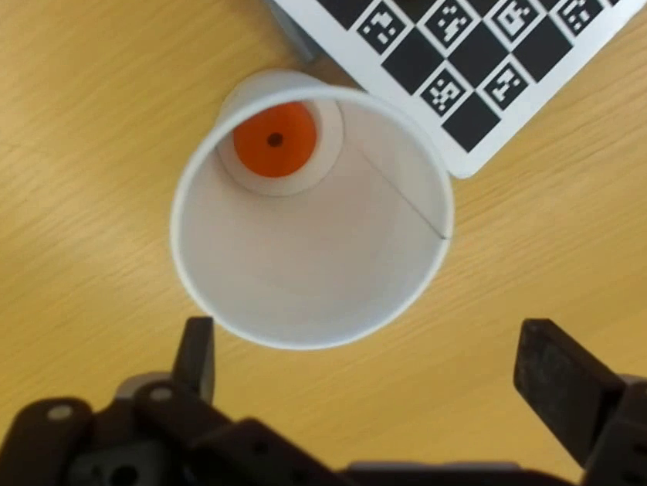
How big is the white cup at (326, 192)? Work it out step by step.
True size: about 8.6 cm
Opposite edges: (239, 336), (383, 100)
Size in the image = sqrt((383 - 239)^2 + (336 - 100)^2) = 276 px
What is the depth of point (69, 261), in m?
0.297
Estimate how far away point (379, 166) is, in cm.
23.2
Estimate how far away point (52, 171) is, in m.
0.272
